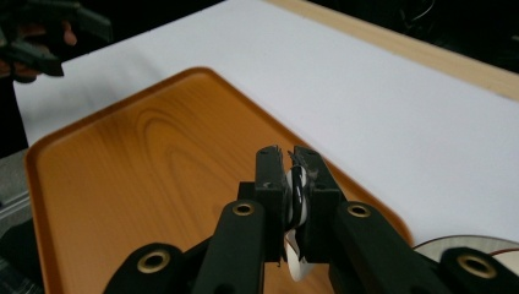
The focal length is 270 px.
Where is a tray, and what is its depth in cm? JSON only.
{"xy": [136, 173], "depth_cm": 30.0}
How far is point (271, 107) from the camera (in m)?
0.352
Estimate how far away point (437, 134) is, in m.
0.292
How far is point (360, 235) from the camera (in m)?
0.061
